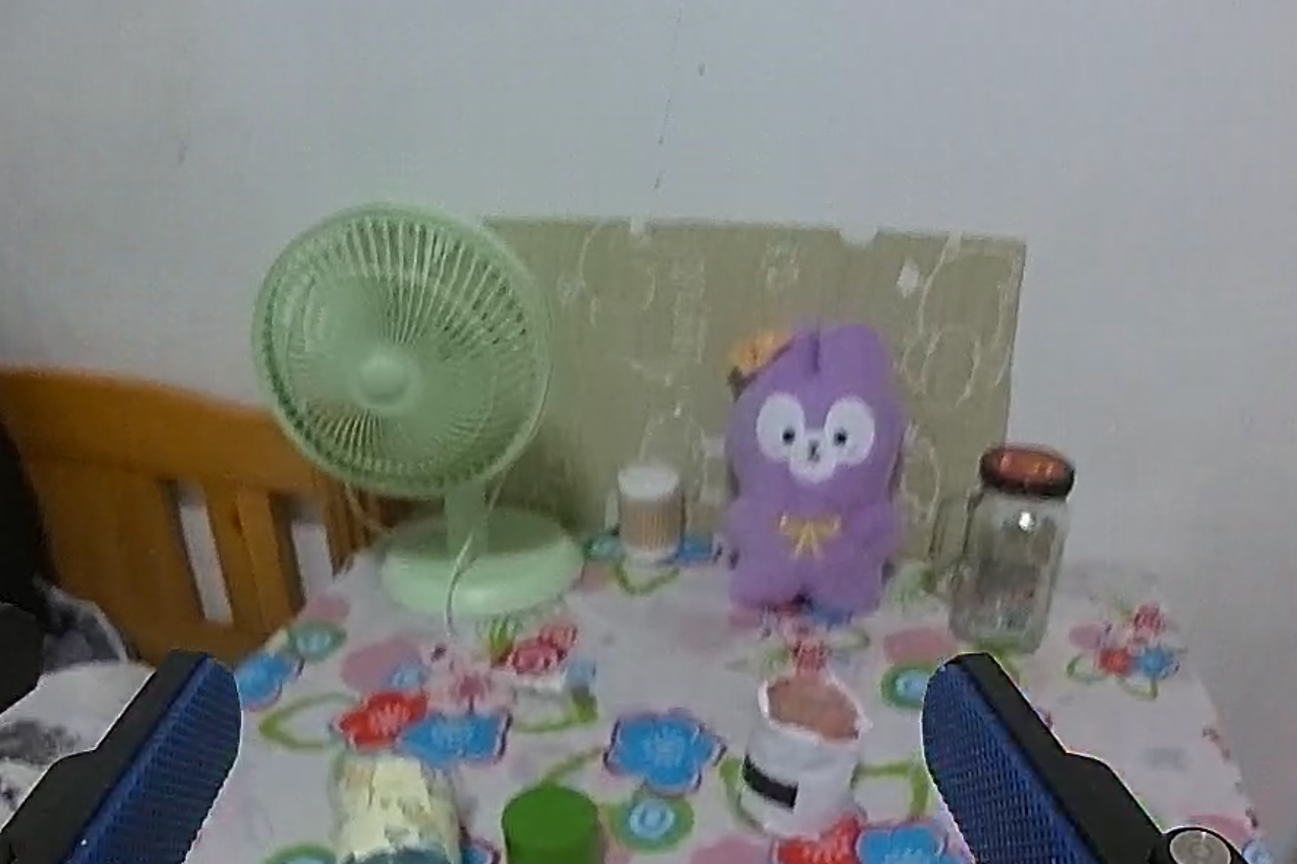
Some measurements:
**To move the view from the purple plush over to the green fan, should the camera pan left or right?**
Left

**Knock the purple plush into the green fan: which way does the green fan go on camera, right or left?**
Left

